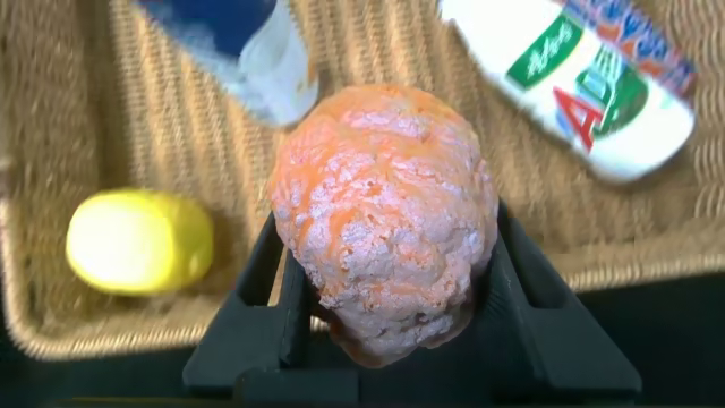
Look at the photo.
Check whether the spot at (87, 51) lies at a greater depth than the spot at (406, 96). yes
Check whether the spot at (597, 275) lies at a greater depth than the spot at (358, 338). yes
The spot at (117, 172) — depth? around 25.3 centimeters
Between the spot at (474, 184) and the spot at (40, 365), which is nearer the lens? the spot at (474, 184)
